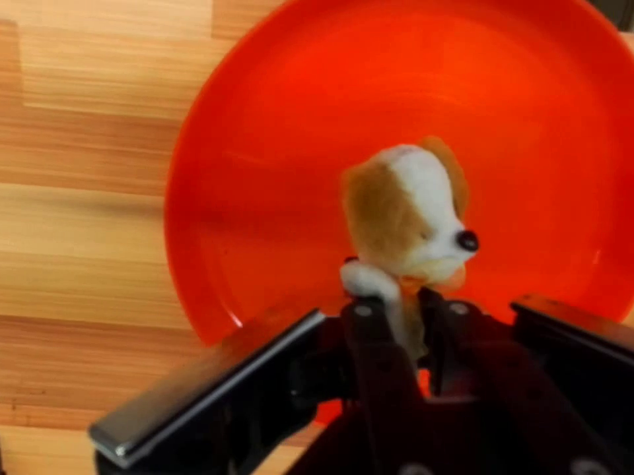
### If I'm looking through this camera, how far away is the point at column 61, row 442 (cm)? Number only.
24.1

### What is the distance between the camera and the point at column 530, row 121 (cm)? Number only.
19.2

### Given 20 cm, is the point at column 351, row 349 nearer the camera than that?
yep

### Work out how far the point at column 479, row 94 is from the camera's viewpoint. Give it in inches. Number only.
7.4

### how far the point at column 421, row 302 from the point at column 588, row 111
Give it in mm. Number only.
112

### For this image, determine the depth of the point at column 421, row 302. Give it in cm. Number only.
13.9

